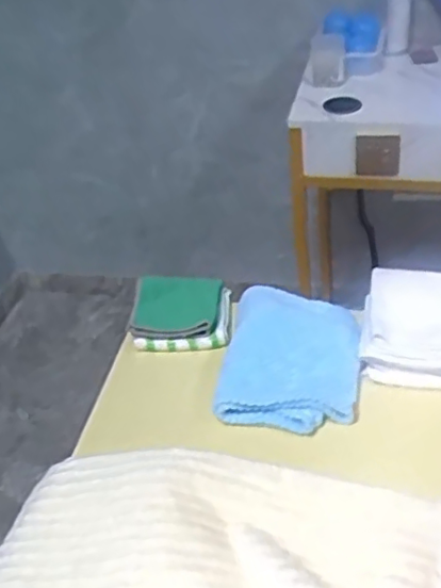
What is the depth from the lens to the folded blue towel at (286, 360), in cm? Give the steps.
Edge pixels: (286, 291), (286, 431)
Actual size parallel to the image plane ≈ 18.4 cm
Size in the image = 431 − 291 = 140 px
Focal length ≈ 660 px
Distance from the camera = focal length × actual size / size in the image = 660 × 18.4 / 140 = 86.7 cm
